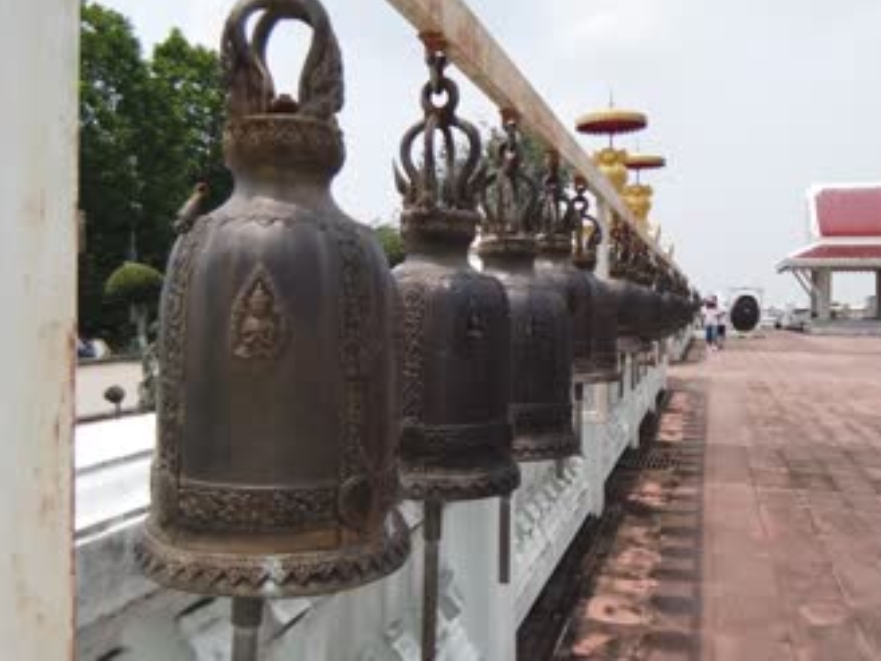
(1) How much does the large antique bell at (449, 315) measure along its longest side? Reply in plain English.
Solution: The true length of the large antique bell at (449, 315), not its pixel size, is 2.9 feet.
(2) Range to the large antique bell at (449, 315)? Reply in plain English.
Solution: The z-distance from the camera to the large antique bell at (449, 315) is 6.3 feet.
